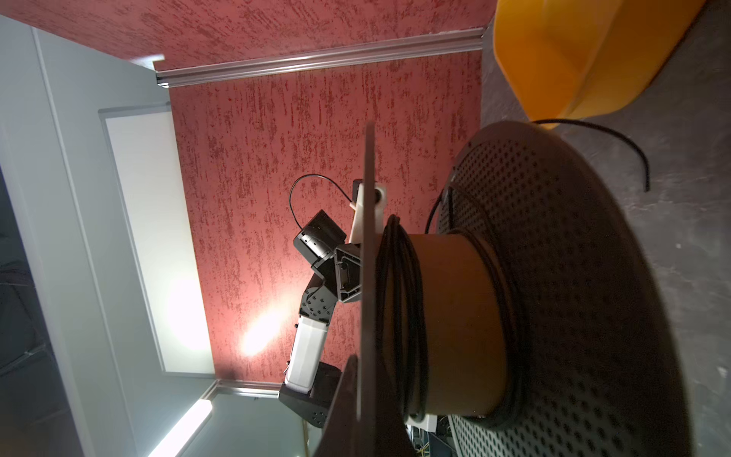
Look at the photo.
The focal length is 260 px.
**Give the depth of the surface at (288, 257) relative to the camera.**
About 859 mm.

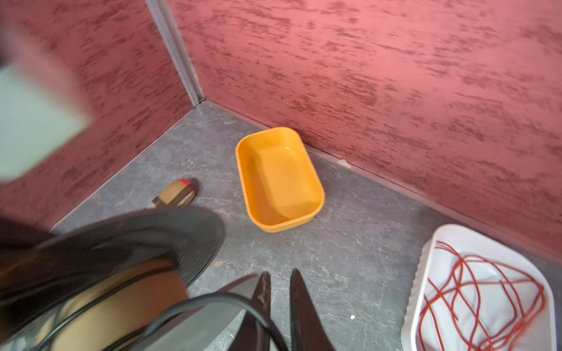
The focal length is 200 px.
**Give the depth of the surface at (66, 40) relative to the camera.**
About 416 mm.

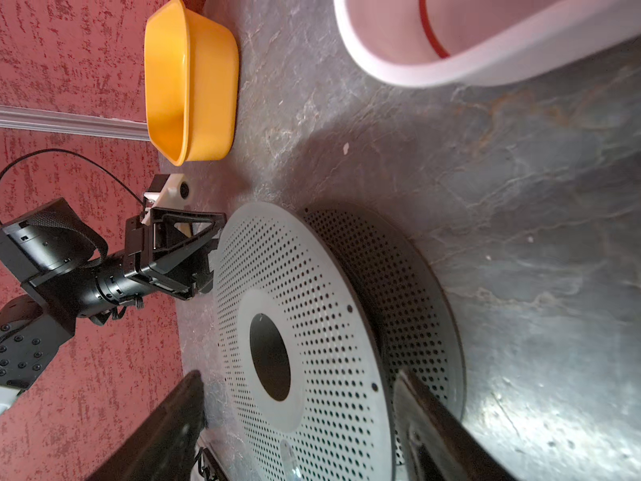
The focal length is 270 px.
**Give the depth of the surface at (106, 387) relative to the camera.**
About 628 mm.

